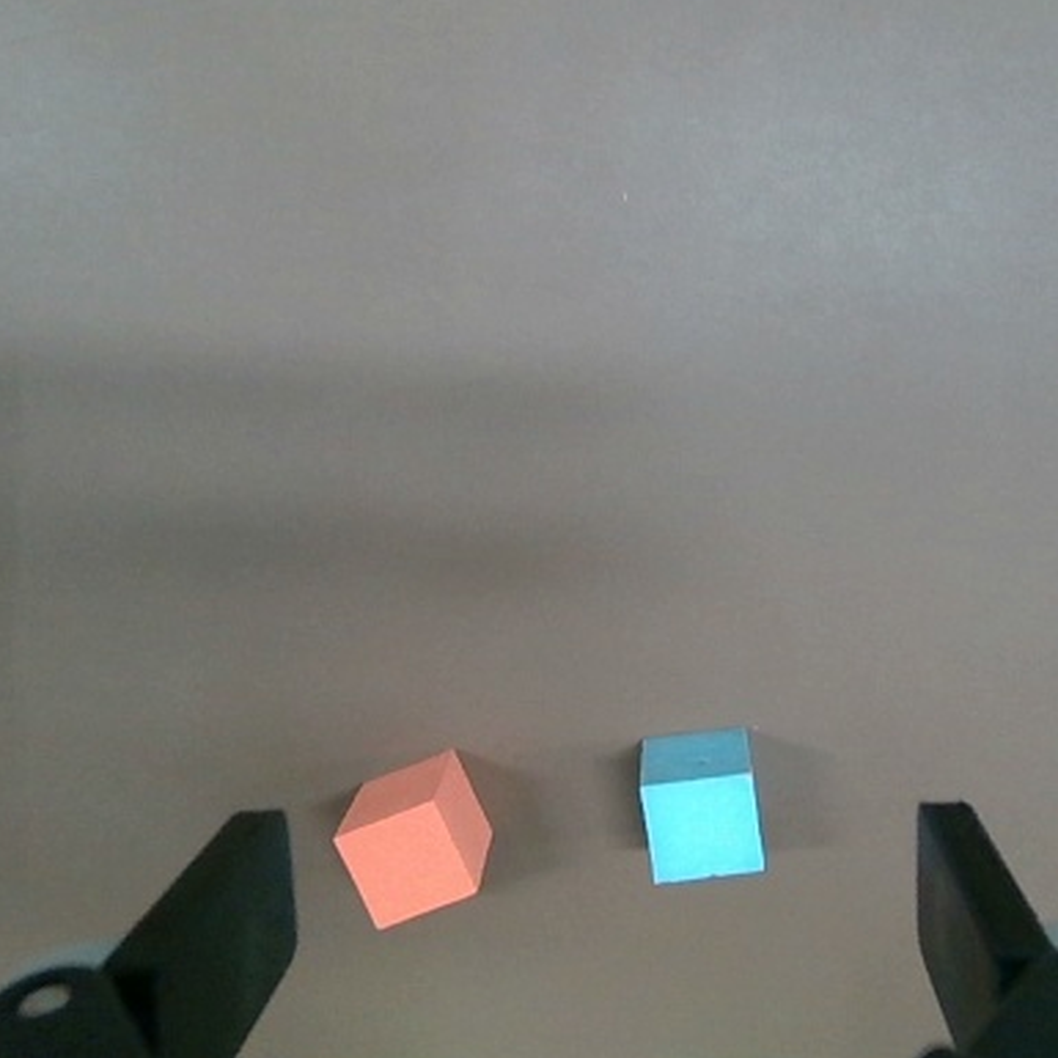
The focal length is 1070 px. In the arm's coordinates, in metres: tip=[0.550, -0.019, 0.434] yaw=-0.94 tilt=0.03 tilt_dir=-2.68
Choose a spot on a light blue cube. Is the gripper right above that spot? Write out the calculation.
Light blue cube: pixel (699, 779)
Going straight down, the gripper lands at: (654, 424)
Offset right in the image ≈ 0.021 m
Offset up in the image ≈ -0.186 m
Image right, in the arm's axes = (cos(yaw), sin(yaw)) = (cos(-0.94), sin(-0.94)) = (0.590, -0.808)
Image up, in the arm's axes = (-sin(yaw), cos(yaw)) = (0.808, 0.590)
Move = offset right × image right + offset up × image up = 0.021 × (0.590, -0.808) + (-0.186) × (0.808, 0.590) = (-0.138, -0.127) m
Goal = tip + move = (0.550, -0.019) + (-0.138, -0.127) = (0.412, -0.146) m
Distance to move = √((-0.138)² + (-0.127)²) = 0.188 m
Lined up (within 0.02 m)? 0.188 ≥ 0.02, so no
